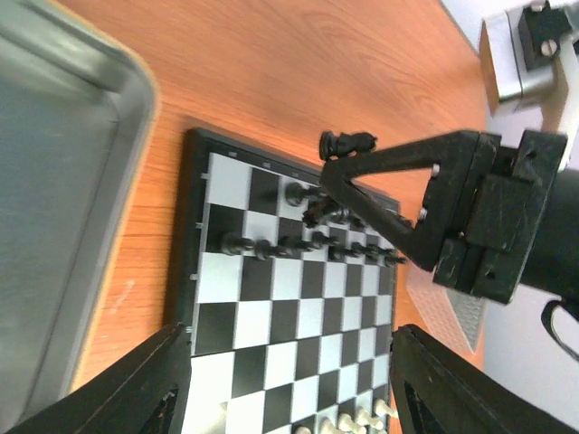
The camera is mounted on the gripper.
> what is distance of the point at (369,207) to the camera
179 millimetres
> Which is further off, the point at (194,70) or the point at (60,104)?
the point at (194,70)
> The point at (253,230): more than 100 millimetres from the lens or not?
yep
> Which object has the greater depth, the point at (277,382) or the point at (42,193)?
the point at (277,382)
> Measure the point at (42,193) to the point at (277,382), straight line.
200 millimetres
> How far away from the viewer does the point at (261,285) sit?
256 millimetres
